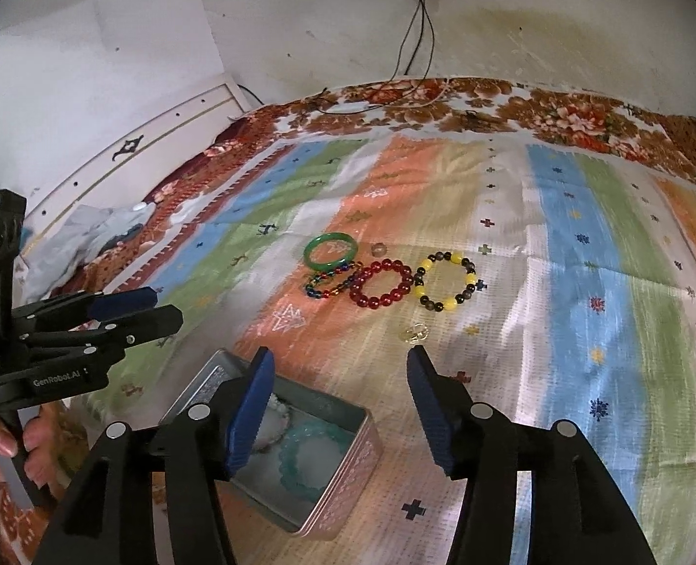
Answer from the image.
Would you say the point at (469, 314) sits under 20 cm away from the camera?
No
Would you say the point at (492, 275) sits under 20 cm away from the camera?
No
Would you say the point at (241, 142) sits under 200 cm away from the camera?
Yes
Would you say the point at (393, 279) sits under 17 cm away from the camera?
No
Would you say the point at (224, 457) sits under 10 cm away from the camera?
Yes
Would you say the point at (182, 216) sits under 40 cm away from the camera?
No
